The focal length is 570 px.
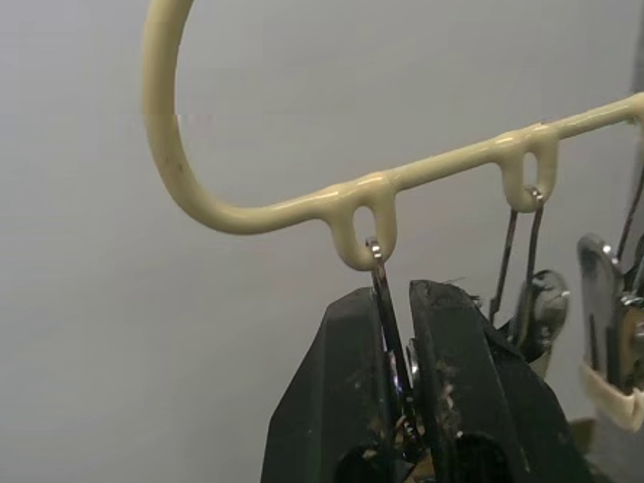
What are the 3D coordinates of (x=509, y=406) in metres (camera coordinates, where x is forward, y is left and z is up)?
(0.067, -0.023, -0.020)

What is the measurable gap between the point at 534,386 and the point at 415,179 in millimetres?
62

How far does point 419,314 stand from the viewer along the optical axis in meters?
0.087

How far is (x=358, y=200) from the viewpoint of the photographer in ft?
0.367

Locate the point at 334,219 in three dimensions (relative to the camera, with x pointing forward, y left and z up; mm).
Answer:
(112, -3, 4)

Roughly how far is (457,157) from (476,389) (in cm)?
7.4

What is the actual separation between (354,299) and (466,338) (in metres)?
0.023

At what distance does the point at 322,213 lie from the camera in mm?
112

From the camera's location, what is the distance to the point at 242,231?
115 millimetres

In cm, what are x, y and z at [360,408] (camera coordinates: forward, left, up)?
(6.9, -0.5, -2.1)

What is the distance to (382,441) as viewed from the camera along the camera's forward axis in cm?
6.5

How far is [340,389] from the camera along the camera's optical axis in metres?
0.072

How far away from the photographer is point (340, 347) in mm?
80

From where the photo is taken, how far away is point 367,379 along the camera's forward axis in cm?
7.4

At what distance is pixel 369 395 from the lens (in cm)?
7.1
